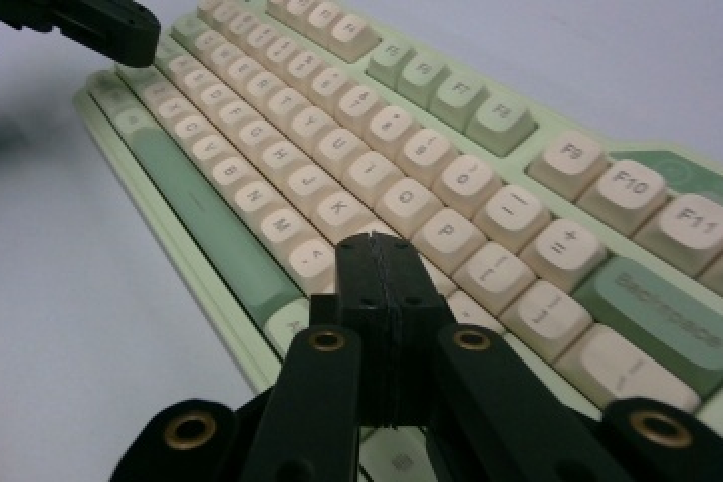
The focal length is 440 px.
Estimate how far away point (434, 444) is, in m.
0.07
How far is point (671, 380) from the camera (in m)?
0.10
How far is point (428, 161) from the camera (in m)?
0.15
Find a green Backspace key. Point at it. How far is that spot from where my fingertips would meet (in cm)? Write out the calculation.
Where the fingertips would meet: at (367, 266), depth: about 11.2 cm
Green Backspace key: at (661, 324), depth: about 10.9 cm
Forward = object depth - fingertip depth = 10.9 - 11.2 = -0.3 cm
Right of the fingertips: about 7.4 cm
Down from the fingertips: about 1.5 cm
Straight-line distance = sqrt(forward^2 + right^2 + down^2) = sqrt((-0.3)^2 + 7.4^2 + 1.5^2) = 7.6 cm
